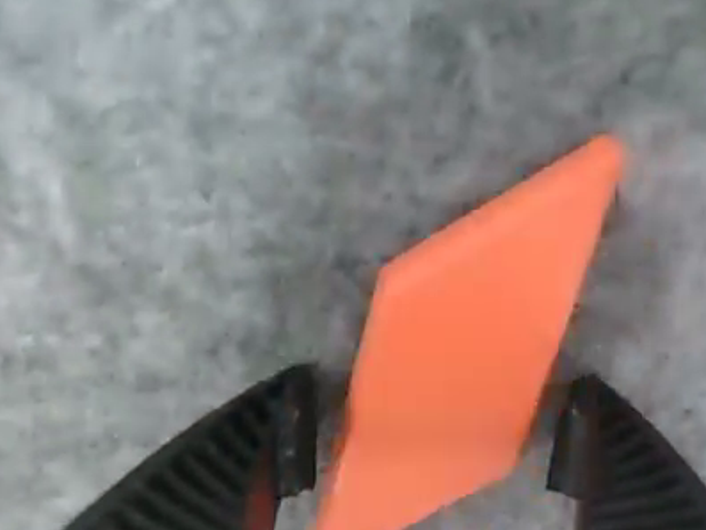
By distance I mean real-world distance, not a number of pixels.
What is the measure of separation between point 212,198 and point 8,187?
0.03 m

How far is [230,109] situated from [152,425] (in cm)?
4.9

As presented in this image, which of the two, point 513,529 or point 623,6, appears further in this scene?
point 513,529

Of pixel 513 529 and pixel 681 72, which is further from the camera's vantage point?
pixel 513 529

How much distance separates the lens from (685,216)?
11.0 cm

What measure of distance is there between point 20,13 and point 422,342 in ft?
0.21

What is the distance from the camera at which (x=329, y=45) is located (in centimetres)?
10.3

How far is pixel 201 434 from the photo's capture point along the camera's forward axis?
104mm

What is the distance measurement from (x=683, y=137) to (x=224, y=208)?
6.3 centimetres

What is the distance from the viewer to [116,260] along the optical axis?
0.371ft

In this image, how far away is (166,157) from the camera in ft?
0.35

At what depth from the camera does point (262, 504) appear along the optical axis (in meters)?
0.10

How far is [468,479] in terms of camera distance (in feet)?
0.38

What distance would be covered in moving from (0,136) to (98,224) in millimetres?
17

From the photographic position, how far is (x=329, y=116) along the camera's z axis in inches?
4.17

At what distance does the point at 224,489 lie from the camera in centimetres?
9.8

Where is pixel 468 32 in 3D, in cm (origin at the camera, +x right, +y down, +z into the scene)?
(1.5, -3.0, 10.2)

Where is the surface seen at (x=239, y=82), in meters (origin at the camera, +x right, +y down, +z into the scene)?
(-0.015, -0.024, 0.104)

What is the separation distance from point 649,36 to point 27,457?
0.11 meters

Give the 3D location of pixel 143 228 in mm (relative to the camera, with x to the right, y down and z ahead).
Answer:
(-29, -5, 111)
